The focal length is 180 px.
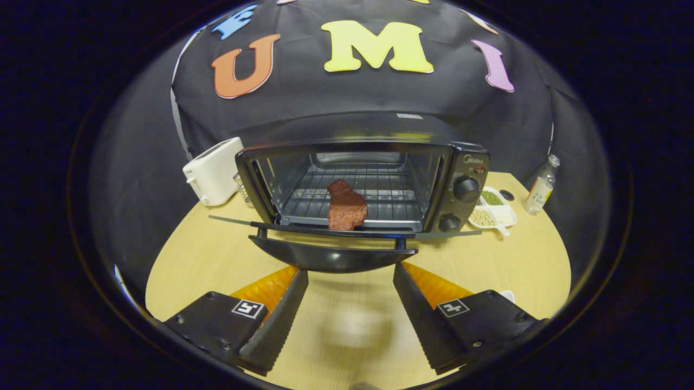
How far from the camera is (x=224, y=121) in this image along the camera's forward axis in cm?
47.5

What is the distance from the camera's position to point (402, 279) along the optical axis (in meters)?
0.12

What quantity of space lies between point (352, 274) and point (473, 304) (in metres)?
0.21

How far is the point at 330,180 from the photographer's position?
387 millimetres

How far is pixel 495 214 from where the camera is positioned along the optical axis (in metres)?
0.30

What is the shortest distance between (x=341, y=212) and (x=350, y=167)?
0.21 m

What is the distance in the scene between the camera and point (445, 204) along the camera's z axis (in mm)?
222

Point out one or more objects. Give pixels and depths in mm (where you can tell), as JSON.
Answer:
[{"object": "toaster oven door", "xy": [336, 232]}, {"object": "white divided dish", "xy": [496, 211], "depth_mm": 305}, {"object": "wire rack", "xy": [390, 198]}, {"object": "wooden table", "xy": [217, 260], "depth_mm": 249}, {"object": "food", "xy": [345, 207], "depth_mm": 271}, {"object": "small clear bottle", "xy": [541, 187]}]

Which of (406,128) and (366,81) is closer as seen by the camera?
(406,128)

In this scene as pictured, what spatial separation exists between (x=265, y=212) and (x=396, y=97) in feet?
1.67

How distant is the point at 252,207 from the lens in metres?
0.41

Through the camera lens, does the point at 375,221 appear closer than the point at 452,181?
No

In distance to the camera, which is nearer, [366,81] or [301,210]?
[301,210]

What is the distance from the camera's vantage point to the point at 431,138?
7.09 inches

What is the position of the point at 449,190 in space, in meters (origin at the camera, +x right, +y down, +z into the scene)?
(0.129, -0.011, 0.206)

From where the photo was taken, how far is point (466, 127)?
1.541 feet

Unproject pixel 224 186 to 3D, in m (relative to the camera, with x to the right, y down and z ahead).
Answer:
(-0.375, -0.037, 0.410)

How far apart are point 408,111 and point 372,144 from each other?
16.17 inches
